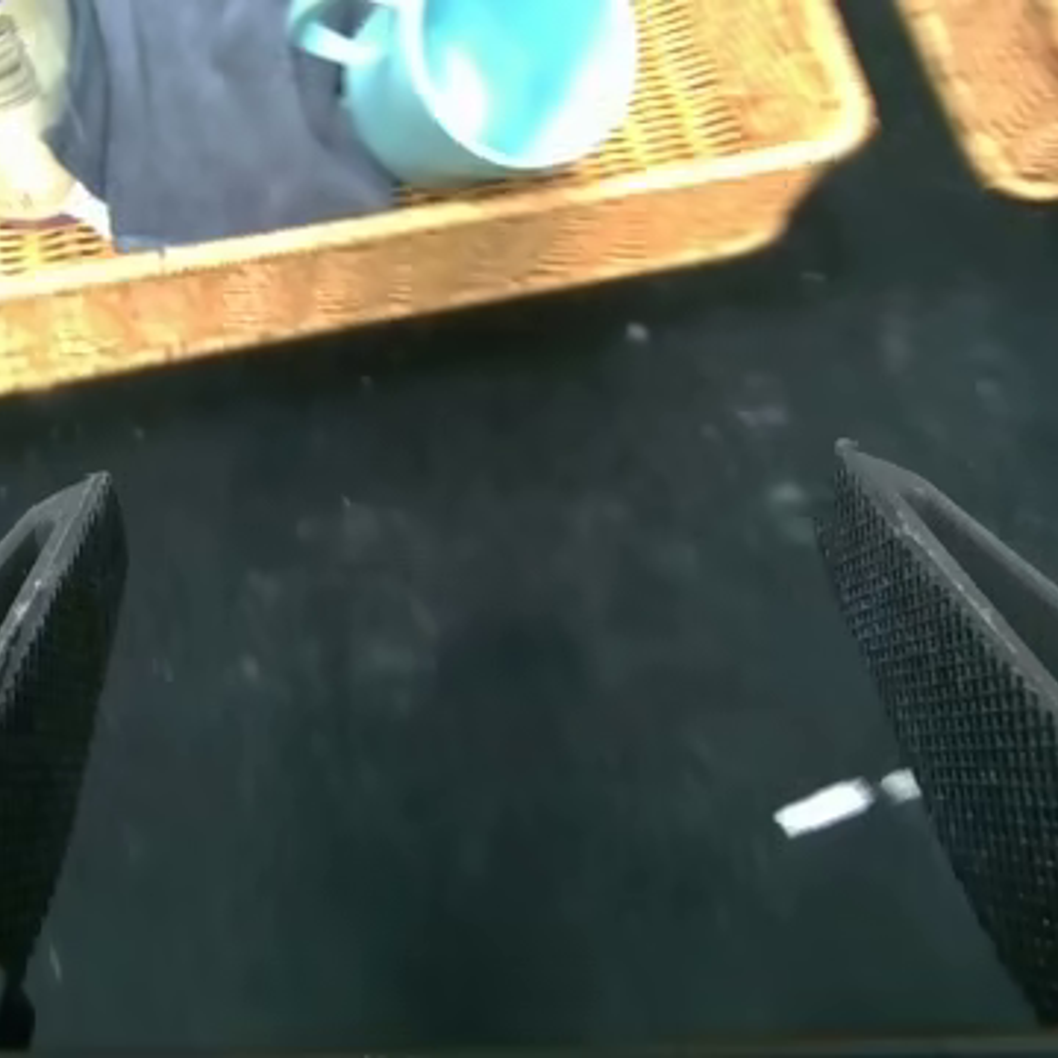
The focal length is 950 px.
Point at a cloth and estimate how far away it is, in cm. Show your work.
Location: (213, 145)
Edges: (74, 124), (348, 124)
Size in pixels = 348 − 74 = 274 px
Physical size ≈ 9.7 cm
Distance from the camera = focal length × physical size / size in pixels = 950 × 9.7 / 274 = 33.6 cm
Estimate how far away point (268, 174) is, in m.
0.35
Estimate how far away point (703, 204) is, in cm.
36.2
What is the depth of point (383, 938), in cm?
31.5
